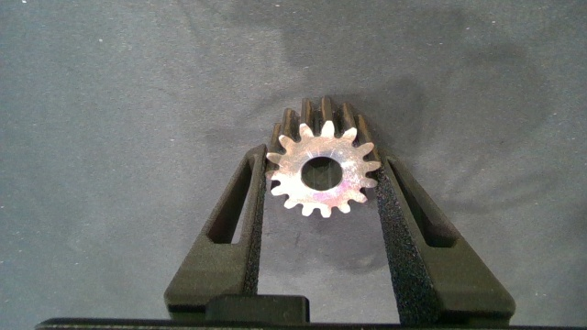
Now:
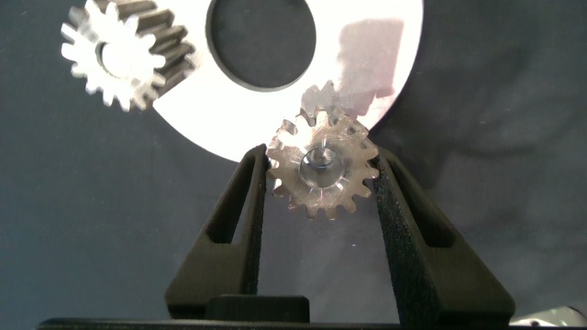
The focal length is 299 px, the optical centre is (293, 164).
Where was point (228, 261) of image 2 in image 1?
on the gripper
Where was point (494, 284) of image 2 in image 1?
on the gripper
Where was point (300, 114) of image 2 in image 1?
moved
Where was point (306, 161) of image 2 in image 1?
moved
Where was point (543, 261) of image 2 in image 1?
out of view
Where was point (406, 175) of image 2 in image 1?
on the gripper
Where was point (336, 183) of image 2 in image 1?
moved
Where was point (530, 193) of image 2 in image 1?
out of view
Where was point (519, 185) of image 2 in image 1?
out of view
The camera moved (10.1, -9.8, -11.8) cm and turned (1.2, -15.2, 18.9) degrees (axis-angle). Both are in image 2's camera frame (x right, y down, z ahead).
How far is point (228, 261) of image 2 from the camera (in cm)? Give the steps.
Same point in image 1: it moves with the camera, so can't triangulate
Depth ≈ 7.1 cm
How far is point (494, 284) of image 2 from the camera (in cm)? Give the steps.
Same point in image 1: it moves with the camera, so can't triangulate
Depth ≈ 6.7 cm
